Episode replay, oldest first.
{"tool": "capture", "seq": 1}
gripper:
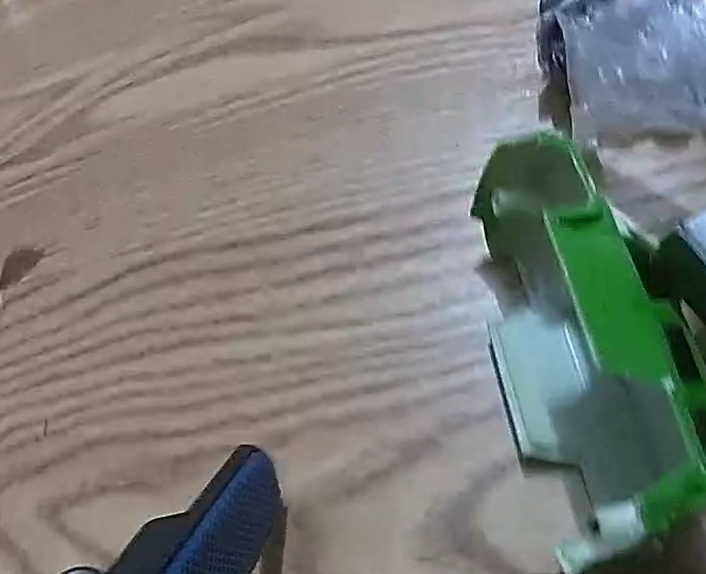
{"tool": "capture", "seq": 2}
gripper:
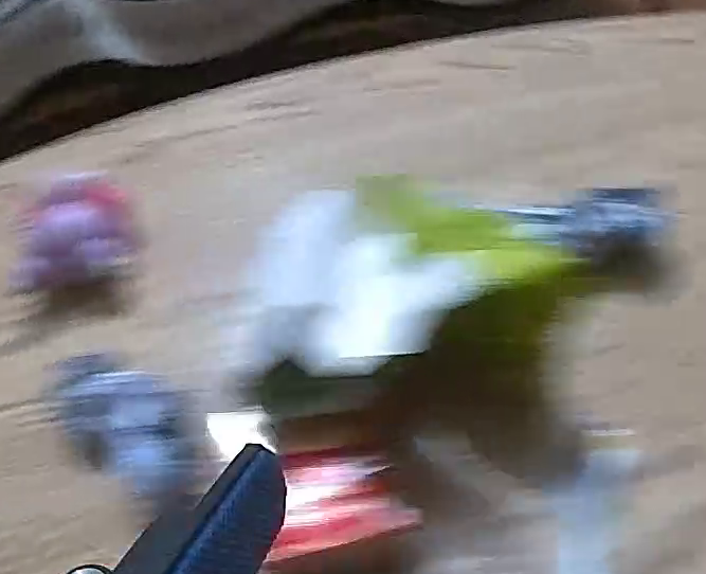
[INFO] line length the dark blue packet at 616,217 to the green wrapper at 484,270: 0.111 m
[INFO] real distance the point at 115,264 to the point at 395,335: 0.176 m
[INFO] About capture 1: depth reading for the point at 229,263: 0.165 m
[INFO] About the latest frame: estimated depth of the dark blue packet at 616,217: 0.278 m
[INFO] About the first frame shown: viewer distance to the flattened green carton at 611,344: 0.092 m
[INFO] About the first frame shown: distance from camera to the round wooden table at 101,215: 0.190 m
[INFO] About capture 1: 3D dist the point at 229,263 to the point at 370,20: 0.098 m
